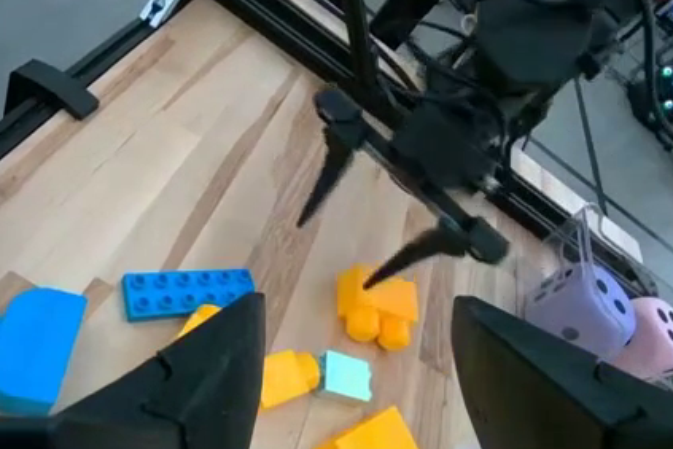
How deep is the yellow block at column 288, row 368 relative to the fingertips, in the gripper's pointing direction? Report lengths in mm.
That'd be 198 millimetres.
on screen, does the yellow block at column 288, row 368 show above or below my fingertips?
In the shot, the yellow block at column 288, row 368 is below the fingertips.
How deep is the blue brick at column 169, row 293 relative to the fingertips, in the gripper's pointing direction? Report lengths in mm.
That'd be 219 millimetres.
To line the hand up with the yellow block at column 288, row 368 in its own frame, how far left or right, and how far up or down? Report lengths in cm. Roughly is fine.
Move 3 centimetres left and 16 centimetres down.
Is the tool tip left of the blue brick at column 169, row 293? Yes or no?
No
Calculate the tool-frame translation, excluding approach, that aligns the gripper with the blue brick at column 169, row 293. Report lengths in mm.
Shift 108 millimetres left and 111 millimetres down.
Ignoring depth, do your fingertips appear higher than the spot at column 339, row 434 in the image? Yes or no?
Yes.
